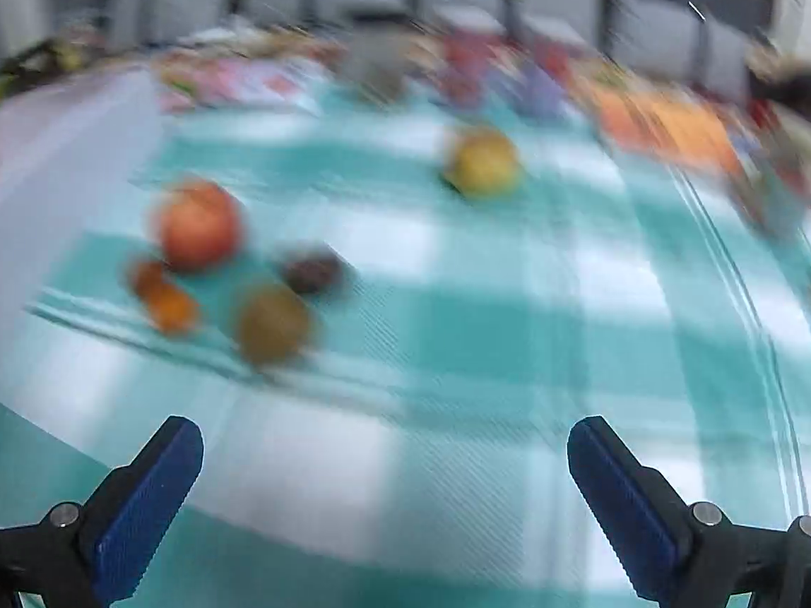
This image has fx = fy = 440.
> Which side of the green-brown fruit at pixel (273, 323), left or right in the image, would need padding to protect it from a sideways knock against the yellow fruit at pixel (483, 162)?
right
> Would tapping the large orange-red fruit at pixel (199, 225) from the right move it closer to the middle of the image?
no
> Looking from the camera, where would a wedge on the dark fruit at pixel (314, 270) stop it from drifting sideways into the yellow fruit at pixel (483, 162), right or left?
right
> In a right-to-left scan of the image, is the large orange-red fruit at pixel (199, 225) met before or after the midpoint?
after
